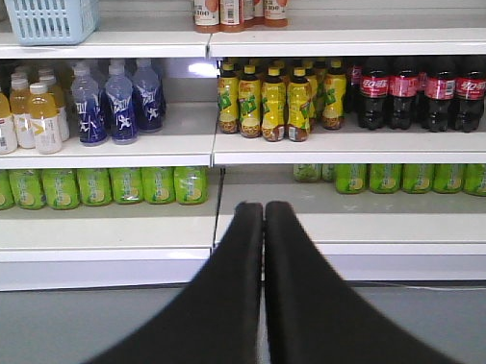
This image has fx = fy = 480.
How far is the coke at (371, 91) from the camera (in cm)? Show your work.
Physical size ≈ 7.4 cm
Endpoints: (359, 90), (386, 94)
Size in pixels = sqrt((386 - 359)^2 + (94 - 90)^2) = 27 px
Depth = focal length * physical size / size in pixels = 480 * 7.4 / 27 = 131.6 cm
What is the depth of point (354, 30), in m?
1.264
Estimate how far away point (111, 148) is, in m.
1.302
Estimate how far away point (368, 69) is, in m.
1.332
